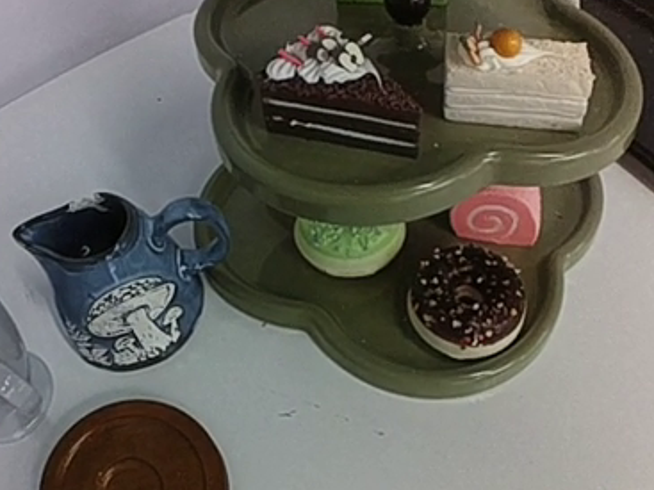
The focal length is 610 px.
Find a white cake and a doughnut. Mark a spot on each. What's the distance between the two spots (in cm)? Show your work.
White cake: pixel (539, 88), depth ≈ 23.3 cm
Doughnut: pixel (467, 293), depth ≈ 32.6 cm
Gap across the image ≈ 8.8 cm
Depth gap = 32.6 − 23.3 = 9.3 cm
Total distance = √(gap across the image² + depth gap²) = √(8.8² + 9.3²) = 12.8 cm
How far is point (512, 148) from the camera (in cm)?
23.7
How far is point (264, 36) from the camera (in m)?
0.32
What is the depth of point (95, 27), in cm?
57.1
